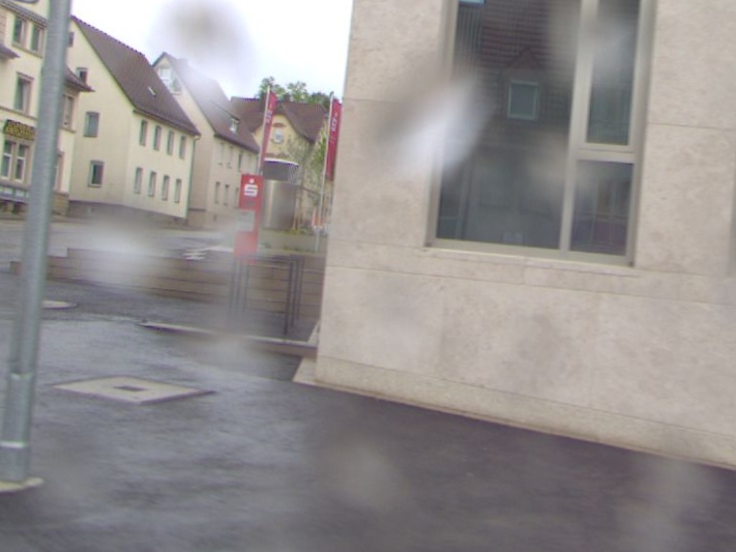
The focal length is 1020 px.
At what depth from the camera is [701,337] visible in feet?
28.4

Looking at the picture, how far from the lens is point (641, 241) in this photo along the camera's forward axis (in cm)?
881

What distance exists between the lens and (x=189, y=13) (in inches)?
220

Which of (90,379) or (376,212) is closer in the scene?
(90,379)

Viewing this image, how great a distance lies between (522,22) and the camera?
933 centimetres

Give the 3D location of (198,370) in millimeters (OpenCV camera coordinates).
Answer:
(-1515, 827, 9590)

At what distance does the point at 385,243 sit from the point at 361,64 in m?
1.60

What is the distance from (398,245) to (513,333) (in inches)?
51.7

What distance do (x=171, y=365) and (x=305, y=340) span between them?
2359mm

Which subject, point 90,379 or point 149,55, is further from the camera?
point 90,379

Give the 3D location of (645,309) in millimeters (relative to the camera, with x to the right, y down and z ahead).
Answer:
(2439, 285, 8752)

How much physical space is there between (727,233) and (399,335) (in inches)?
120

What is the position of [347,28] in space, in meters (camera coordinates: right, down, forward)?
(-0.17, -2.14, 9.21)

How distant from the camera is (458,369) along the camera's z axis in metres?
9.13

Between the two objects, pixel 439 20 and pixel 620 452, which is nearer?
pixel 620 452

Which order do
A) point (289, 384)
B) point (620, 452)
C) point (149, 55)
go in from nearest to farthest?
point (149, 55)
point (620, 452)
point (289, 384)

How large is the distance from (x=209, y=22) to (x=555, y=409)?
481 cm

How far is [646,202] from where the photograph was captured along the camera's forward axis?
879 cm

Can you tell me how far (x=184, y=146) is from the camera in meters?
76.5

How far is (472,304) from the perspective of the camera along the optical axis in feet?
30.0

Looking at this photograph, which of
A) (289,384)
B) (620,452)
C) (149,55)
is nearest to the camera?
(149,55)

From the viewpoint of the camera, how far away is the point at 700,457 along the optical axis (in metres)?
8.61

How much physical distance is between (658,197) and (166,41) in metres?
4.83
